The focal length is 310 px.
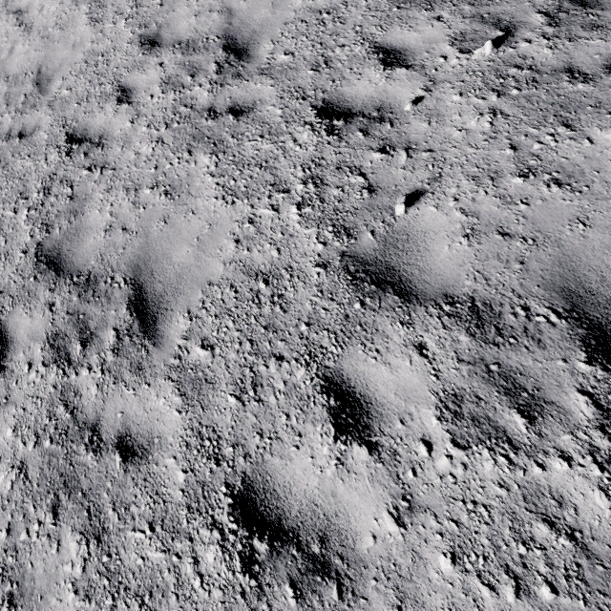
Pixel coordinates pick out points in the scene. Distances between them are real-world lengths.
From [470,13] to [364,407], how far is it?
4703mm

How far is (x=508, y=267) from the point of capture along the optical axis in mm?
2490

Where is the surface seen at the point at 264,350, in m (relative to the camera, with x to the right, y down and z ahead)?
(-0.37, 0.41, 2.76)

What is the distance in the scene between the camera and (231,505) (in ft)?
7.81

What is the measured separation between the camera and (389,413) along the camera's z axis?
233 centimetres

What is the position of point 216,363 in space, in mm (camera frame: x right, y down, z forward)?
(-830, 537, 2840)

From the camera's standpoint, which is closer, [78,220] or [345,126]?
[345,126]

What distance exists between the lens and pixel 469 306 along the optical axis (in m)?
2.46

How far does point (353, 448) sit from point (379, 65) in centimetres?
427

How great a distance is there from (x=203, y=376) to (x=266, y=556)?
4.80 ft

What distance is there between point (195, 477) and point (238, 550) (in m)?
0.62

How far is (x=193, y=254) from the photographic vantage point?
337 cm

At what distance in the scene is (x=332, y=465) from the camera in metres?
2.30

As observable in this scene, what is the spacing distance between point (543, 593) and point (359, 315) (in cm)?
204

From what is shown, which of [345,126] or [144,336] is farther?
[345,126]

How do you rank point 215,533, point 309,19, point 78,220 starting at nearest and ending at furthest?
point 215,533, point 78,220, point 309,19

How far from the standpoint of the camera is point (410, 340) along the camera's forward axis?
2.48 meters

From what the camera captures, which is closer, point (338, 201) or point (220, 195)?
point (338, 201)

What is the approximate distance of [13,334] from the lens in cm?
362

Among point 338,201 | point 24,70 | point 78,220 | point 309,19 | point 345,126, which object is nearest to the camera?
point 338,201

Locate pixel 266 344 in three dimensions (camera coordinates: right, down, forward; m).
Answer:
(-0.35, 0.35, 2.78)

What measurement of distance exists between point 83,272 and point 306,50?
4114 millimetres

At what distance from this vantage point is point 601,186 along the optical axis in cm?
255
